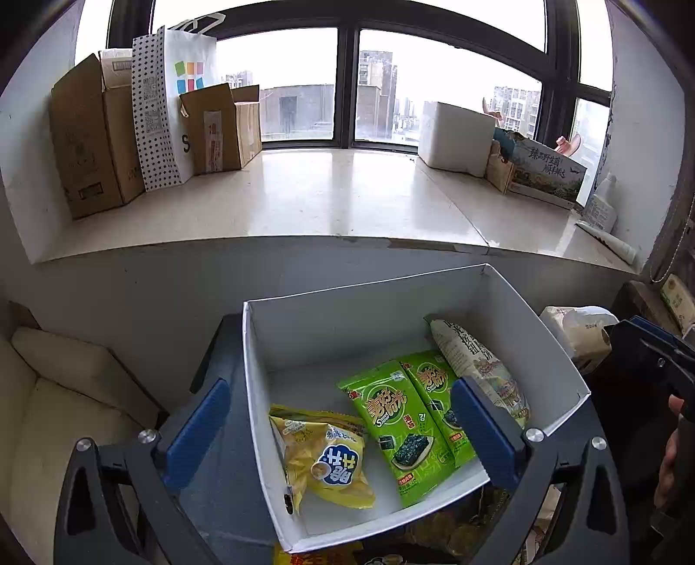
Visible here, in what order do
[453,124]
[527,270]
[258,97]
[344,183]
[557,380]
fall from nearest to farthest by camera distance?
1. [557,380]
2. [527,270]
3. [344,183]
4. [453,124]
5. [258,97]

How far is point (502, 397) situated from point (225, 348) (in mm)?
354

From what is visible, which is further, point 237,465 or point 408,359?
point 408,359

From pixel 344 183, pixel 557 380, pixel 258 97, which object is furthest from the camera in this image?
pixel 258 97

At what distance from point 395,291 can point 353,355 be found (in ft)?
0.329

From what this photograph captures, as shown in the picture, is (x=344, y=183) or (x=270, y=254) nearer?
(x=270, y=254)

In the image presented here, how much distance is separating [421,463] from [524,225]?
1.408 feet

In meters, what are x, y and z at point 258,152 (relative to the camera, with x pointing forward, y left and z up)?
(0.653, 0.240, 0.425)

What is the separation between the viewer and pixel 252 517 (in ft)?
0.618

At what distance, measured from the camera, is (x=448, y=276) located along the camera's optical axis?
291 mm

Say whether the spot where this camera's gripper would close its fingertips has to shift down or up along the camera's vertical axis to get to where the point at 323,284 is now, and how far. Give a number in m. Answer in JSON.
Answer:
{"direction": "up", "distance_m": 0.057}

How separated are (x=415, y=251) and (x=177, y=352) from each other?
18.68 inches

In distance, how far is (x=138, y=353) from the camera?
47.0 centimetres

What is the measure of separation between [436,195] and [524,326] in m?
0.291

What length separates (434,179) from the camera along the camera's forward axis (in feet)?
1.715

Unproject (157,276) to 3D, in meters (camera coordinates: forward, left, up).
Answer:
(0.331, 0.278, 0.038)

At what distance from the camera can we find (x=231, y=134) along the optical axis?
0.467 m

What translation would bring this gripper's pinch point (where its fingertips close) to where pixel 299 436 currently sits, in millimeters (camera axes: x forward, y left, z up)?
(76, 36, -81)

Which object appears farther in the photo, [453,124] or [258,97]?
[258,97]

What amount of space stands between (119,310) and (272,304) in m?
0.381

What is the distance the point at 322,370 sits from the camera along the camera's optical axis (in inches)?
12.48

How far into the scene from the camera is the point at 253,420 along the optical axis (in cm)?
15.3

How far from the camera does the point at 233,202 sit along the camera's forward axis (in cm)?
38.5

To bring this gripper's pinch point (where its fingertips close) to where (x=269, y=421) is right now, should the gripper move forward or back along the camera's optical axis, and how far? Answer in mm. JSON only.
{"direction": "forward", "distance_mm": 84}

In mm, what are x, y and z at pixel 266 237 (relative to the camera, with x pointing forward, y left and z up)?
(306, 92, 77)

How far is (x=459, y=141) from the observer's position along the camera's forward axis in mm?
532

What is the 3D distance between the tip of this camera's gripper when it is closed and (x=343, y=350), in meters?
0.187
